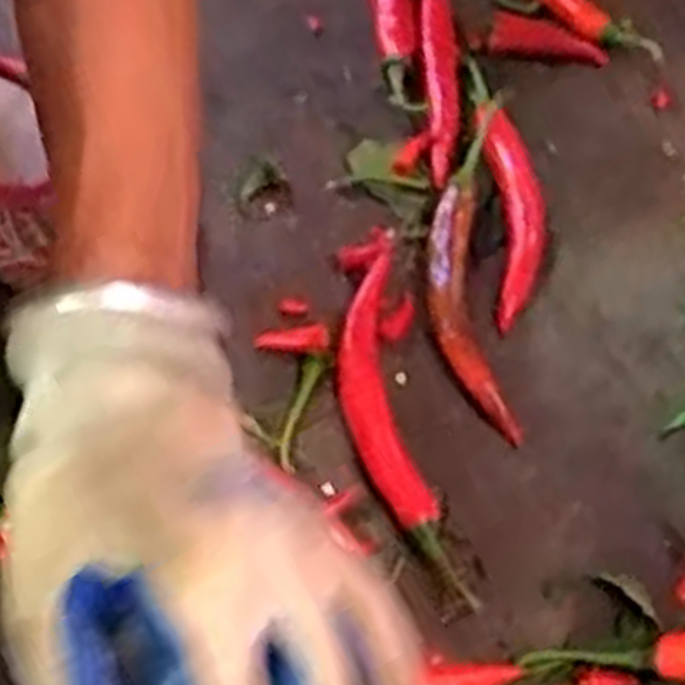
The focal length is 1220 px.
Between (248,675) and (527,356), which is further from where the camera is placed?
(527,356)

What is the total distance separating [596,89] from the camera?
1.929 ft

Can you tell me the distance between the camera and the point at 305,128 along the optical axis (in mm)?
557

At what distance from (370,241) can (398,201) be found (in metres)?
0.029

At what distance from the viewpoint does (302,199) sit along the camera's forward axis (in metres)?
0.534

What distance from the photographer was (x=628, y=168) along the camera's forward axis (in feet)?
1.871

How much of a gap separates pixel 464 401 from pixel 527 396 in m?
0.026

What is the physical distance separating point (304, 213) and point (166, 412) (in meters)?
0.231

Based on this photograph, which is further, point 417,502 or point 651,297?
point 651,297

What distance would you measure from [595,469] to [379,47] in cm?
22.9

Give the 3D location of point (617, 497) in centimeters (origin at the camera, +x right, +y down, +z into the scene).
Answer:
(10.5, 5.9, 47.1)

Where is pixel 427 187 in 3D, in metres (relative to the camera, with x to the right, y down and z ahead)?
(0.037, -0.068, 0.535)

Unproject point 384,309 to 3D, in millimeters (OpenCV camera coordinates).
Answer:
(17, -14, 504)

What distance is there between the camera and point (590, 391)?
1.621 ft

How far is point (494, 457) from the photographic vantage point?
476mm

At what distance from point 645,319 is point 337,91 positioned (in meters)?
0.177

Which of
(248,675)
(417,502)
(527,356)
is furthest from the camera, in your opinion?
(527,356)

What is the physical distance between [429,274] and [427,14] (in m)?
0.144

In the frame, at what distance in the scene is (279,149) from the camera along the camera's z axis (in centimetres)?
54.7

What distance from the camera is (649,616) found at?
44.2 cm

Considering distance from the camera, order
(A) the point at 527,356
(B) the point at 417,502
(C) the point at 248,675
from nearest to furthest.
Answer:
(C) the point at 248,675 < (B) the point at 417,502 < (A) the point at 527,356

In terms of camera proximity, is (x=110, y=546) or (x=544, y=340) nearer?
(x=110, y=546)

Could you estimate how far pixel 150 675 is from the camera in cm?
27.5
